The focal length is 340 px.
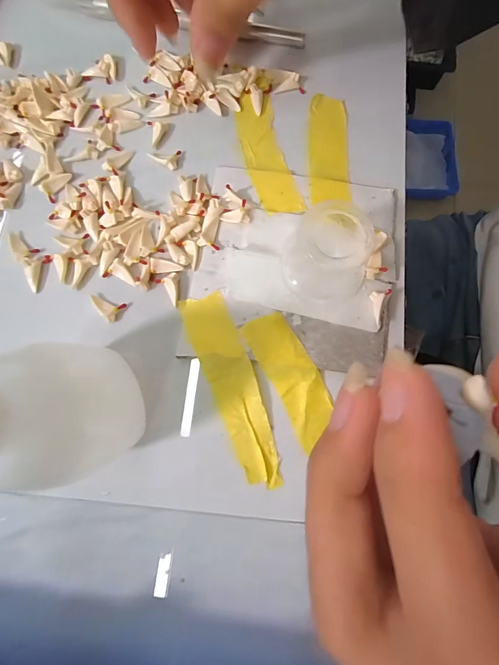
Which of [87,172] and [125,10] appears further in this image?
[87,172]

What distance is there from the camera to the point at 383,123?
0.164m

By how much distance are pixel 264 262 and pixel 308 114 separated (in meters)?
0.088

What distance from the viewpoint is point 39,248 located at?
165 millimetres

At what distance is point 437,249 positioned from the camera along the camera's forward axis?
13.12 inches

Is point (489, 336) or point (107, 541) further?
point (489, 336)

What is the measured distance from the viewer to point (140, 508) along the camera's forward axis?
14.8cm

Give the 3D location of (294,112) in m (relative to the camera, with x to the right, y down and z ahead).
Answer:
(0.024, -0.117, 0.167)

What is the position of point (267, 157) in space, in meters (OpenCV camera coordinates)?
(0.009, -0.090, 0.165)

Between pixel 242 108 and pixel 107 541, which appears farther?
pixel 242 108

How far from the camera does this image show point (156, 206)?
0.545ft

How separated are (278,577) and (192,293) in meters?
0.120

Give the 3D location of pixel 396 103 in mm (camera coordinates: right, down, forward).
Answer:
(79, -123, 165)

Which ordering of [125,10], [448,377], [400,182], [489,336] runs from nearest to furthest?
[448,377]
[125,10]
[400,182]
[489,336]

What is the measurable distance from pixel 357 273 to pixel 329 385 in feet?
0.169

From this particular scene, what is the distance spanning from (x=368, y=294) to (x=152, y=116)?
143mm

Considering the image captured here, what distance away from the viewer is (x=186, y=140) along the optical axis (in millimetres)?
170

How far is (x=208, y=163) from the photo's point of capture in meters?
0.167

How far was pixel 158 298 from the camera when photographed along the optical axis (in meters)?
0.160

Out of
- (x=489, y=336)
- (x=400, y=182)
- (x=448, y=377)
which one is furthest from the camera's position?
(x=489, y=336)

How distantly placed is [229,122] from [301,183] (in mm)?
53

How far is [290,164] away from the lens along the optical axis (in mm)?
164

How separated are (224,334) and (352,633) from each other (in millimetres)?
102
